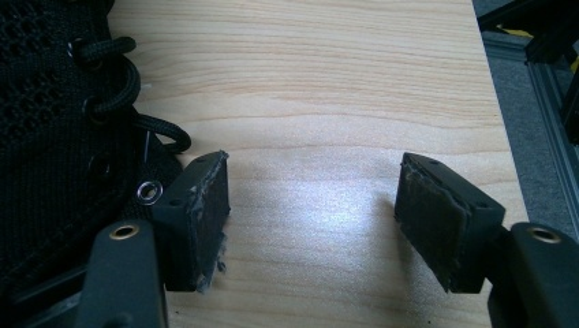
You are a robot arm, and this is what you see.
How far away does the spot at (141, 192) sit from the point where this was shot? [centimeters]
approx. 10.9 cm
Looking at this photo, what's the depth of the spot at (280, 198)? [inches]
approx. 4.4 in
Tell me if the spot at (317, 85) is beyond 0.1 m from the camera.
yes
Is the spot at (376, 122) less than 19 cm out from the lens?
yes
